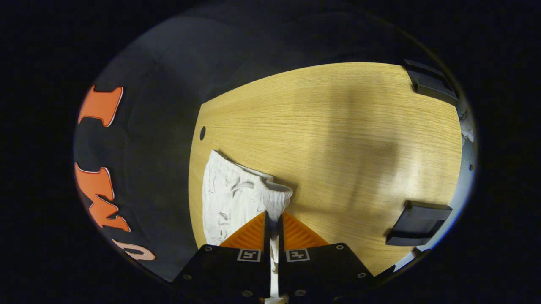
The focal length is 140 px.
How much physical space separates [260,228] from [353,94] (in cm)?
19.2

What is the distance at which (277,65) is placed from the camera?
523mm

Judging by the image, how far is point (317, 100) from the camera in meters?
0.162

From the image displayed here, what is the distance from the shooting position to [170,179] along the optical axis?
498mm

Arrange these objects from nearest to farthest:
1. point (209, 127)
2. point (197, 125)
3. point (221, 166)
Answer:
point (221, 166), point (209, 127), point (197, 125)

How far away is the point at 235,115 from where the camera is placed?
30.4 centimetres

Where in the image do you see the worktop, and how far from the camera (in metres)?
[338, 135], 0.142 metres

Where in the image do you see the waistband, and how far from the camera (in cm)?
[277,196], 13.4 cm

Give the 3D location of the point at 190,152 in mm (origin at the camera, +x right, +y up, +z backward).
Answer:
(-382, 17, -558)

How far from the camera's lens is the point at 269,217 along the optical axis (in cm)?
12.5

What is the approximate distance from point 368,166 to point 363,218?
2.57 inches

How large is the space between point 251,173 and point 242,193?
4.3 centimetres

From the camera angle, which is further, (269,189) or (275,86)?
(275,86)

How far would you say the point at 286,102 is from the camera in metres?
0.200

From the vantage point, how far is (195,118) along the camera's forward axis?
1.789ft

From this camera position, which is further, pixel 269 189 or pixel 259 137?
pixel 259 137

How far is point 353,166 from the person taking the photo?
127mm

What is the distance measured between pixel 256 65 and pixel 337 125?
0.577 metres

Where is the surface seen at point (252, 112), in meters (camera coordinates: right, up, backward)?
(-0.039, 0.098, -0.258)
